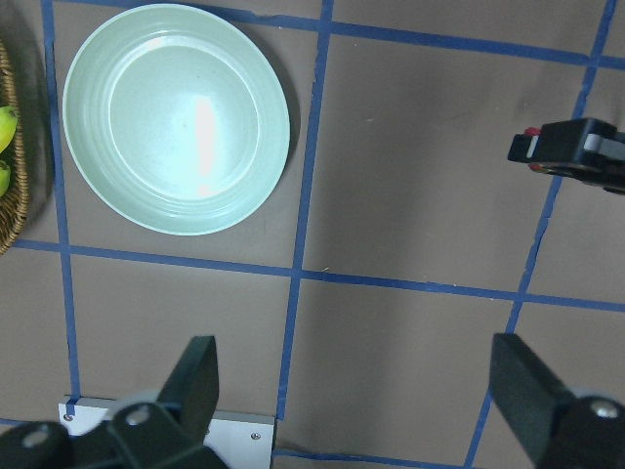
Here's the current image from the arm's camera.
Along the tool's pointing axis, how far past the tip is the plate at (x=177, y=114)? Reply in plain English.
Answer:
0.273 m.
What is the lateral distance, with direction, from the gripper tips to the plate? Reply in plain English.
Answer:
Looks like 0.147 m left.
